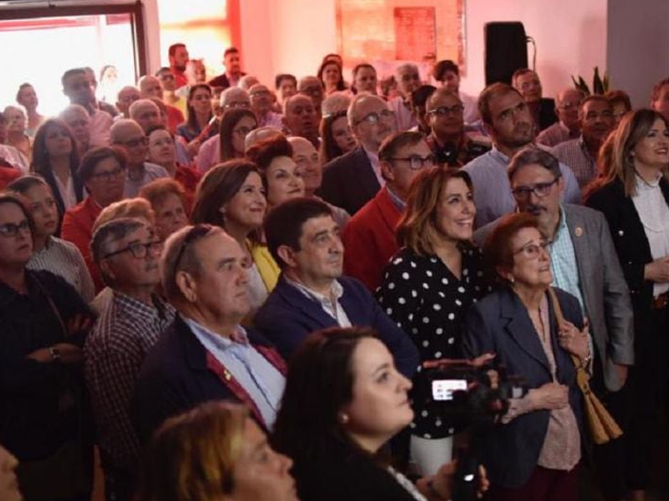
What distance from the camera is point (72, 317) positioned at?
3.33 meters

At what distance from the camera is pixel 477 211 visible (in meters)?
4.28

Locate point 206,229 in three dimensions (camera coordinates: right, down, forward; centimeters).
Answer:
(-34, -6, 274)

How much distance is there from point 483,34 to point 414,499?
7.55 meters

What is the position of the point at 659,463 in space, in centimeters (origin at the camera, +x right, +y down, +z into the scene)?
(144, 94, 444)

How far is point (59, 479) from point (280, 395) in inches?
36.2

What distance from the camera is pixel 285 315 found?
2.98 metres

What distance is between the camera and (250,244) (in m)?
3.58

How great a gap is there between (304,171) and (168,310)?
5.23 ft

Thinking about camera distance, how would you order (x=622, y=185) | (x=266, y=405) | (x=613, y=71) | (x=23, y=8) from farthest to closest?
(x=23, y=8), (x=613, y=71), (x=622, y=185), (x=266, y=405)

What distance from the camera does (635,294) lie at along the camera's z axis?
3.78m

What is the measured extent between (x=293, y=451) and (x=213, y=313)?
2.14 feet

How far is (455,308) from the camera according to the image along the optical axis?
10.8 ft

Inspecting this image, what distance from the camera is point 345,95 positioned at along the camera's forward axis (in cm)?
635

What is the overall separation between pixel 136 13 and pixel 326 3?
258cm

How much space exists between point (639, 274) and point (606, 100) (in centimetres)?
182

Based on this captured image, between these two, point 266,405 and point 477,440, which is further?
point 266,405

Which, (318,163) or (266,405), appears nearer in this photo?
(266,405)

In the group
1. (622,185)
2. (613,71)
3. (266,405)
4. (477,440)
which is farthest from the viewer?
(613,71)

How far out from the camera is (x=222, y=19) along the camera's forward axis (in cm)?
1310

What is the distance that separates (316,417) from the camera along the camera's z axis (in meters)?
2.08

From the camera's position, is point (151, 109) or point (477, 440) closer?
point (477, 440)

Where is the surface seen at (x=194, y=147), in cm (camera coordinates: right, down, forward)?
(-96, -71, 703)
